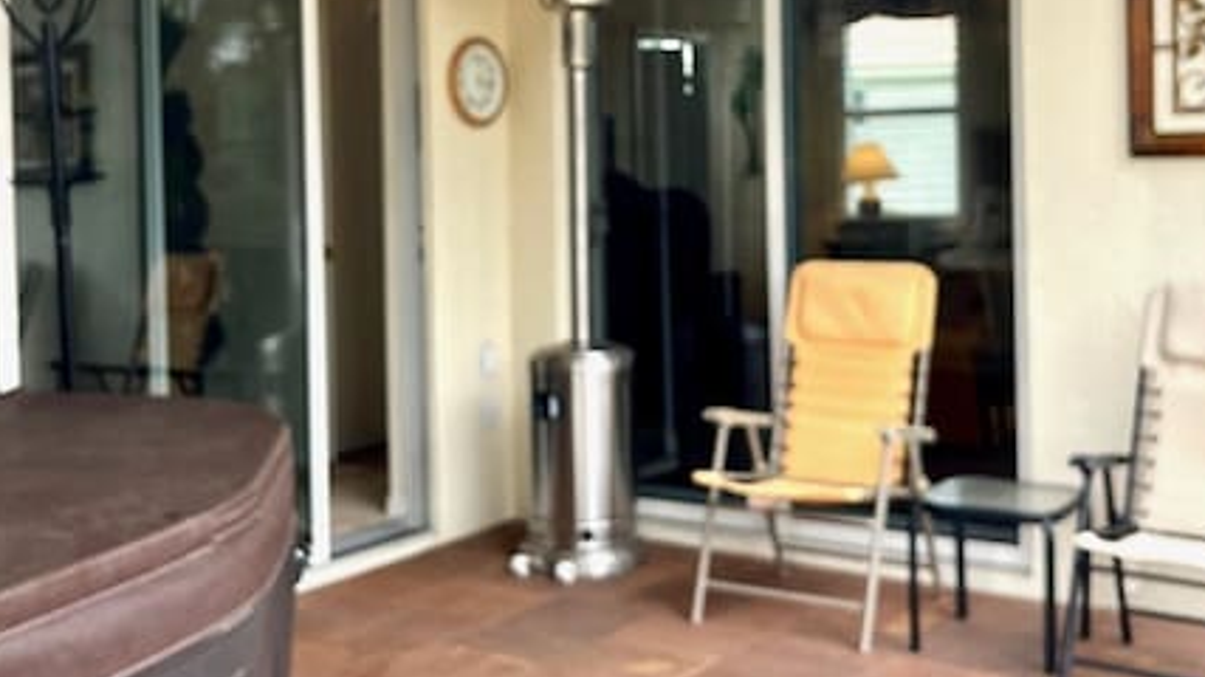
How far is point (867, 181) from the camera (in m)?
4.941
